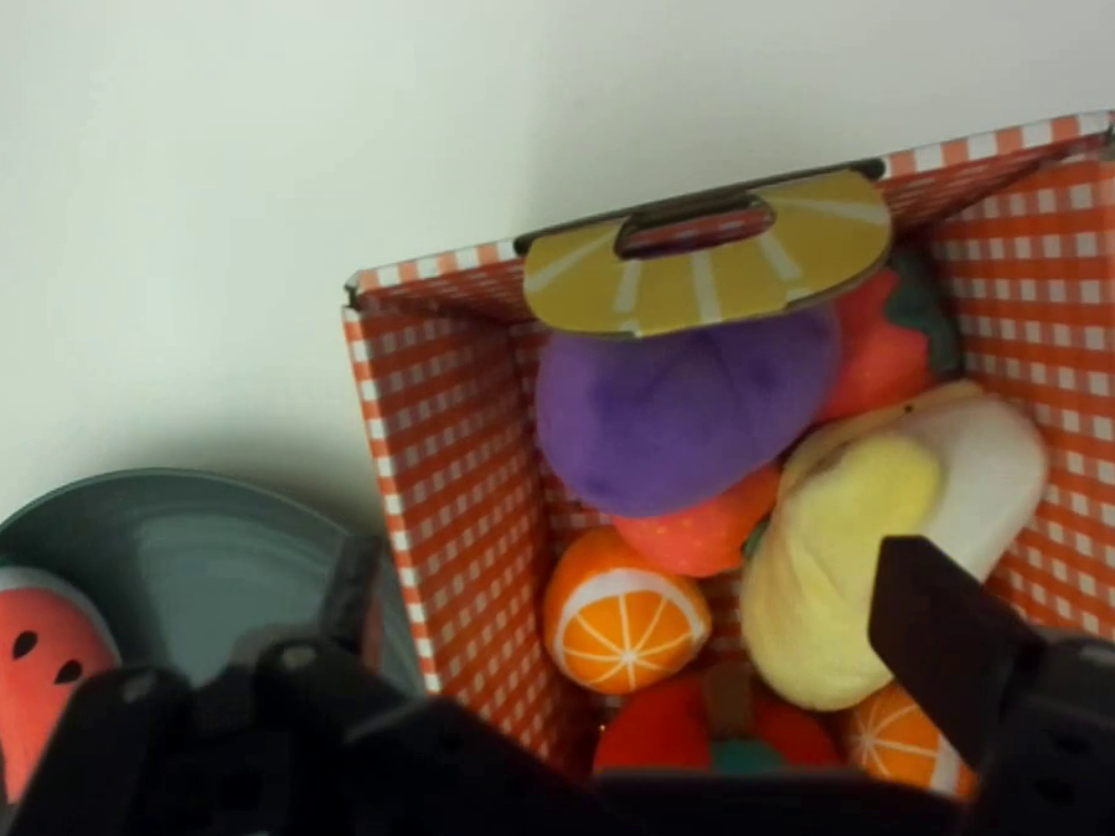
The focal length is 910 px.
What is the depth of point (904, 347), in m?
0.24
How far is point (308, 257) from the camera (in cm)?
34.4
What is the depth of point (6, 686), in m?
0.35
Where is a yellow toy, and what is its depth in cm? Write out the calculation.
Pixel: (817, 578)
Endpoints: (752, 664), (1000, 398)
Apparent size = √((1000 − 752)² + (664 − 398)²) = 364 px
Real size ≈ 10.6 cm
Depth = focal length × real size ÷ apparent size = 910 × 10.6 ÷ 364 = 26.5 cm
